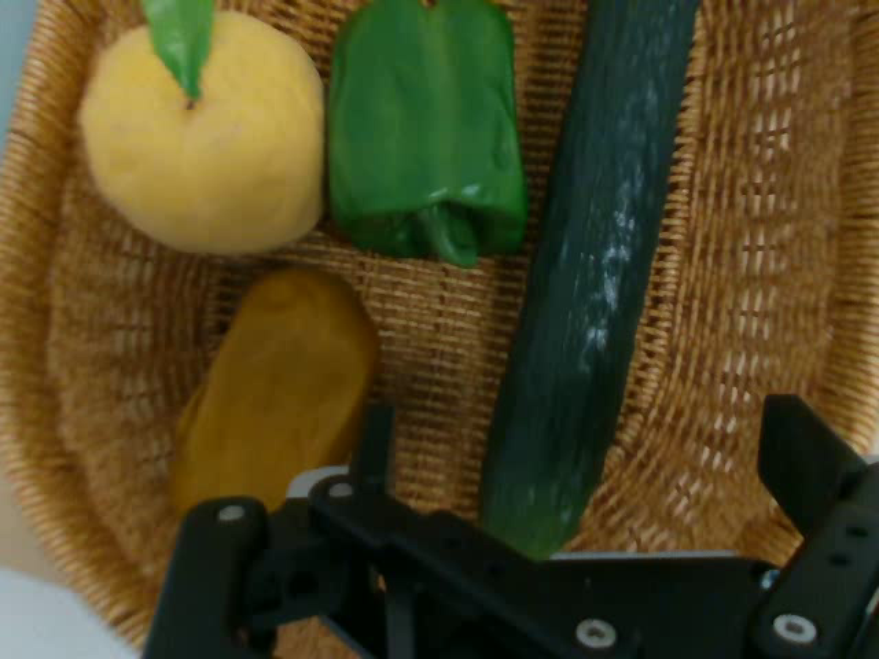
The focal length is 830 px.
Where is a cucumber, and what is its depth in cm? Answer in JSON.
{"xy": [598, 261], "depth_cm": 26.2}
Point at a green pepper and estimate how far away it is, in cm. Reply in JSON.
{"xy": [427, 129], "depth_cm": 25.1}
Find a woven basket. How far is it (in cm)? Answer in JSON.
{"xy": [771, 247], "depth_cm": 28.6}
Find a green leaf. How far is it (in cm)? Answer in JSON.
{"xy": [181, 39], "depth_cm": 25.0}
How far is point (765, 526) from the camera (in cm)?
24.3
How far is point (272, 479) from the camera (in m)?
0.250
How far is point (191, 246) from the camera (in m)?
0.266
